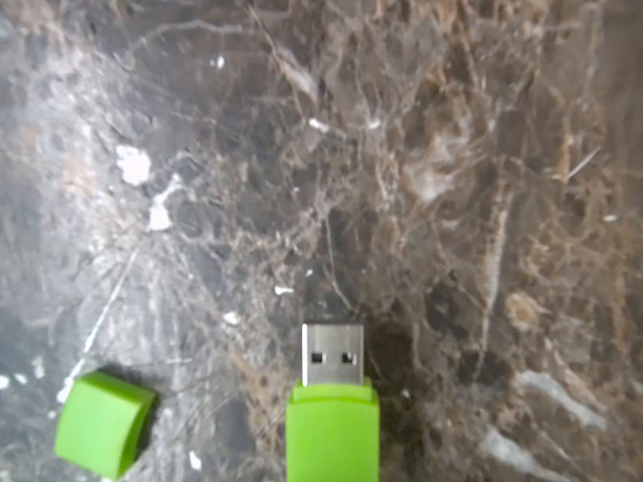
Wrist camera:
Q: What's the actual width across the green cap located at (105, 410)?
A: Around 0.7 inches
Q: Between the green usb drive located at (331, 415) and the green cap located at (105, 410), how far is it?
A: Around 2.1 inches
